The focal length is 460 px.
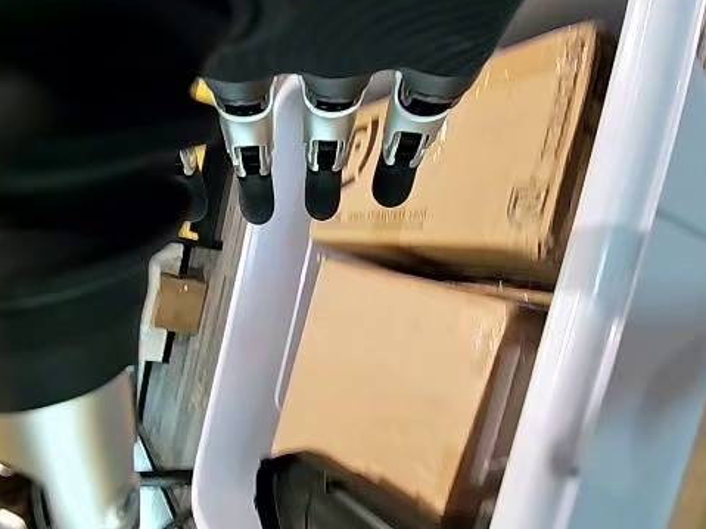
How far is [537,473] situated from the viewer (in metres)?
0.197

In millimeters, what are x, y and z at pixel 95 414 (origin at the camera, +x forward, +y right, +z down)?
(58, -34, 20)

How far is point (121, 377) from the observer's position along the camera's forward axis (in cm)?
5.9

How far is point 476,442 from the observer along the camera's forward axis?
0.942ft

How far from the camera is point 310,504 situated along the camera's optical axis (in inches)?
14.12

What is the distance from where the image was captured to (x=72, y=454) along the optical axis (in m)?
0.058

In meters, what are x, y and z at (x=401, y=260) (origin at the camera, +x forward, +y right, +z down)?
(0.357, 0.036, -0.003)

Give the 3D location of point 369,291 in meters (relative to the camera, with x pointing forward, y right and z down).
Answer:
(0.370, 0.012, 0.021)

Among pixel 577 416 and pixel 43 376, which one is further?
pixel 577 416

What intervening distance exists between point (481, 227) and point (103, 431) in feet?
0.757

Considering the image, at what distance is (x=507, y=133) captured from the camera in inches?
10.11

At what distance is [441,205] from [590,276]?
0.350 feet

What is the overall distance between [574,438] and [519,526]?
44 millimetres

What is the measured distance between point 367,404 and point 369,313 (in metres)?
0.070

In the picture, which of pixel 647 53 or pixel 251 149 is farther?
pixel 647 53

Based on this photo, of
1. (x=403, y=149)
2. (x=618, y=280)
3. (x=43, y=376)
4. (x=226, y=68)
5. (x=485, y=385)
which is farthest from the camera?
(x=485, y=385)

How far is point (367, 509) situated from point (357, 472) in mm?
31

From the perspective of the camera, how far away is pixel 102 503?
6.4cm

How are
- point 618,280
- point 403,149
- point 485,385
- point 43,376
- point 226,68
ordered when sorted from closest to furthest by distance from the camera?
point 43,376, point 226,68, point 403,149, point 618,280, point 485,385

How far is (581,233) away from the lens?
20.3 cm

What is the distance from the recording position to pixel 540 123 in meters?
0.243

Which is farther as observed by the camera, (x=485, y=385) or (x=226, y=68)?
(x=485, y=385)

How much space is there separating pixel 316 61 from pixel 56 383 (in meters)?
0.065
